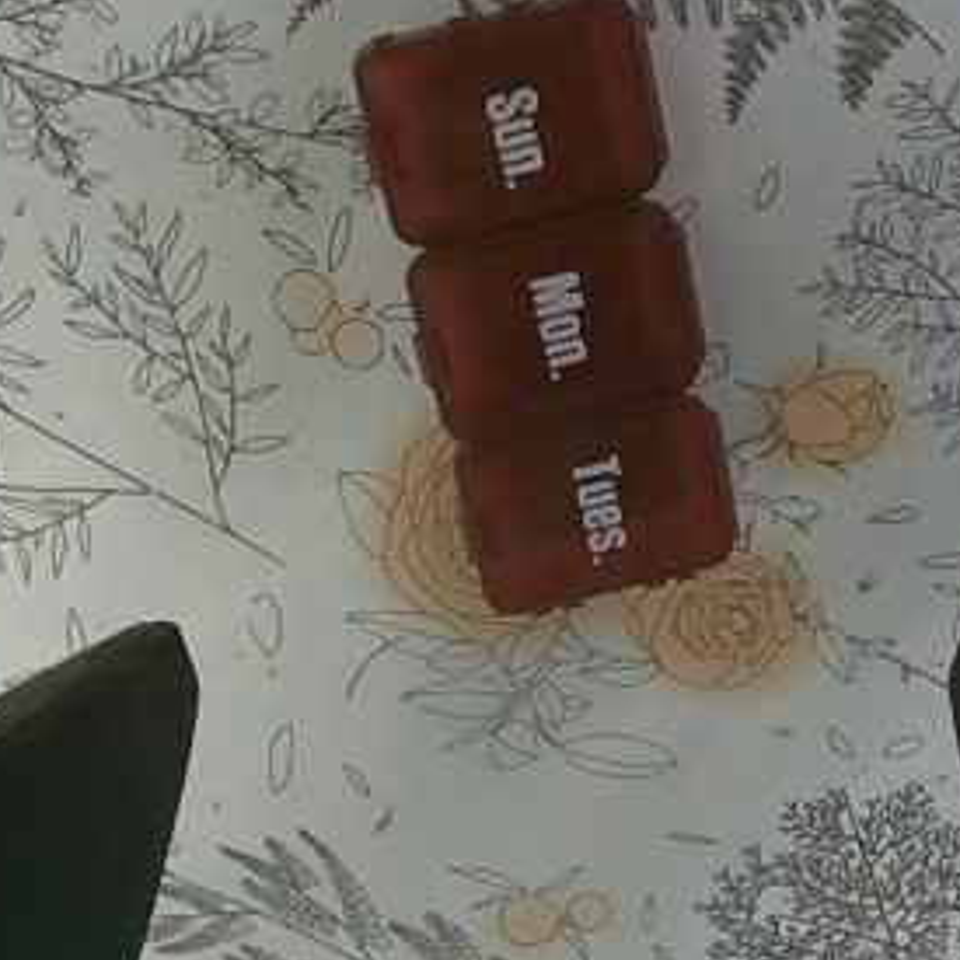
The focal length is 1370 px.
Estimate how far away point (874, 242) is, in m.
0.220
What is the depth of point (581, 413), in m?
0.198
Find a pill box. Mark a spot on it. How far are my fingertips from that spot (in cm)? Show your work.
Where the fingertips would meet: at (563, 661), depth ≈ 14.9 cm
Pill box: at (507, 120), depth ≈ 18.4 cm
Ahead = object depth - fingertip depth = 18.4 - 14.9 = 3.5 cm
Right of the fingertips ≈ -0.8 cm
Down from the fingertips ≈ -6.8 cm
Straight-line distance = √(ahead² + right² + down²) = √(3.5² + (-0.8)² + (-6.8)²) = 7.7 cm
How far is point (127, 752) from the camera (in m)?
0.130
